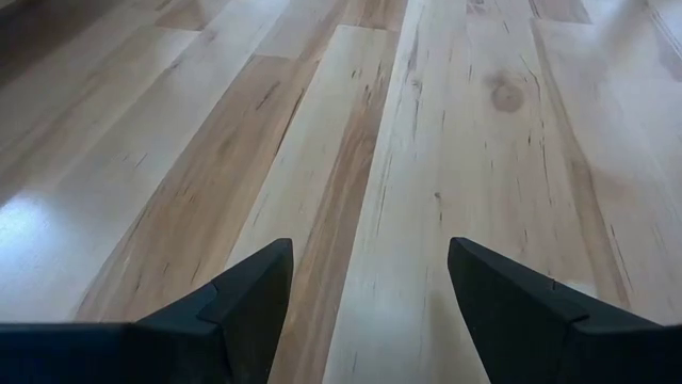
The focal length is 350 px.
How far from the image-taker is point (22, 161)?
0.511 feet

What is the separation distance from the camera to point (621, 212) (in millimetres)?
140

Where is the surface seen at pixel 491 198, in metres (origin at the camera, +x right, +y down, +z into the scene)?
(0.062, 0.001, 0.144)

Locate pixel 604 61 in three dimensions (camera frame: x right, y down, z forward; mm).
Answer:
(160, -82, 209)

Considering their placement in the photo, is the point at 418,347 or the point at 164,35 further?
the point at 164,35

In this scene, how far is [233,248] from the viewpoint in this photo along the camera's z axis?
129 mm

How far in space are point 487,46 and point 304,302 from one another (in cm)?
19.7

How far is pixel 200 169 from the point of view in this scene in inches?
6.05

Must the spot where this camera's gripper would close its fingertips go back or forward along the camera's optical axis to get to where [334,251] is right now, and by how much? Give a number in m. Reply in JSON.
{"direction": "forward", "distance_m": 0.019}

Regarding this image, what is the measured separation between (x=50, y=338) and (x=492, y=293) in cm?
8.0

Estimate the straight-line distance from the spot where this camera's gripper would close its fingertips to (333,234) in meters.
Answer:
0.03

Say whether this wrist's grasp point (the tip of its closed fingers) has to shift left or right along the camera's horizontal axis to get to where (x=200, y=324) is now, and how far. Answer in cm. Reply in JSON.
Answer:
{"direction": "left", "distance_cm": 3.4}

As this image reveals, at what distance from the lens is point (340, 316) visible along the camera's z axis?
0.374 feet

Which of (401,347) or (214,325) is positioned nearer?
(214,325)

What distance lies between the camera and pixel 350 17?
0.795 ft

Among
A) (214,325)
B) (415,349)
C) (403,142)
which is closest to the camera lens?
(214,325)

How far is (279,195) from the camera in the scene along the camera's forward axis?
144 mm

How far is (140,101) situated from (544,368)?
0.21 meters

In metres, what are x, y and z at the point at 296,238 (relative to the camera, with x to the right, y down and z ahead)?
(-0.018, 0.016, 0.132)

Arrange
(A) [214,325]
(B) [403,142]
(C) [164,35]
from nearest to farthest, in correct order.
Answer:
(A) [214,325], (B) [403,142], (C) [164,35]

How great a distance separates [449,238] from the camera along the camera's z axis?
0.13m

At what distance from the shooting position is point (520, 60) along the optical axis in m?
0.21

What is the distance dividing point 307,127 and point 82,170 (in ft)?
0.34

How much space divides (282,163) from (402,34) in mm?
134

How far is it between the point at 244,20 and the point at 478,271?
231 millimetres

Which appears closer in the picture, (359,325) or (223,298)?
(223,298)

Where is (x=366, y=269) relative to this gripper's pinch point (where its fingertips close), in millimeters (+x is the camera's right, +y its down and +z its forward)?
(-2, 7, 15)
